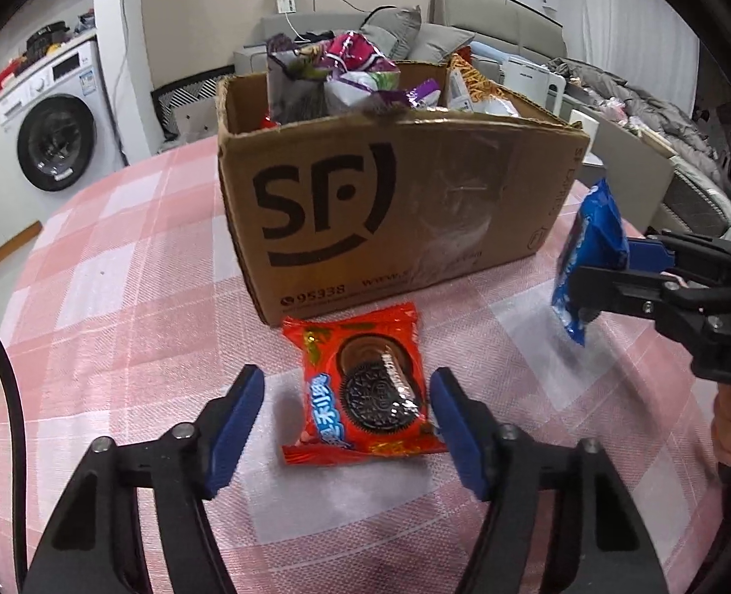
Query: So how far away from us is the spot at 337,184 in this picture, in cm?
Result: 12.7
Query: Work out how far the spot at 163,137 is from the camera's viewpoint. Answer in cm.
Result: 163.2
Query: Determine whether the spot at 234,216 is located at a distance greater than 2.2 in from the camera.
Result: yes
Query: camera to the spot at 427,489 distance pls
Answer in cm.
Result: 13.0
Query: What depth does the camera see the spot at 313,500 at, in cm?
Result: 12.4
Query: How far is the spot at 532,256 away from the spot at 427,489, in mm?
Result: 214
